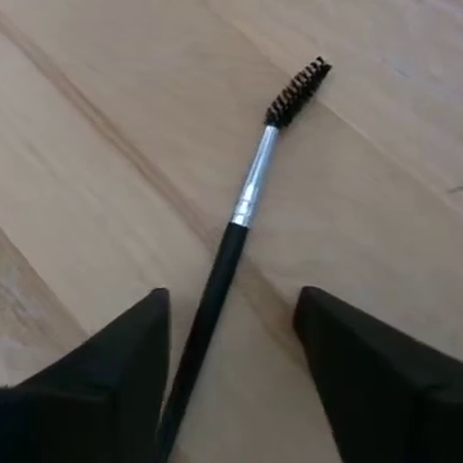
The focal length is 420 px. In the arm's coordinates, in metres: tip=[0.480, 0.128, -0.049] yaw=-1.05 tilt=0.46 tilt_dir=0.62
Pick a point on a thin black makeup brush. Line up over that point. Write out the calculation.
Thin black makeup brush: at (190, 364)
Going straight down, the gripper lands at: (233, 301)
Offset right in the image ≈ -0.012 m
Offset up in the image ≈ -0.017 m
Image right, in the arm's axes = (cos(yaw), sin(yaw)) = (cos(-1.05), sin(-1.05)) = (0.498, -0.867)
Image up, in the arm's axes = (-sin(yaw), cos(yaw)) = (0.867, 0.498)
Move = offset right × image right + offset up × image up = -0.012 × (0.498, -0.867) + (-0.017) × (0.867, 0.498) = (-0.021, 0.002) m
New position = tip + move = (0.480, 0.128) + (-0.021, 0.002) = (0.459, 0.130) m
Length of the move = √((-0.021)² + 0.002²) = 0.021 m
Lined up before the move (within 0.02 m)? 0.021 ≥ 0.02, so no
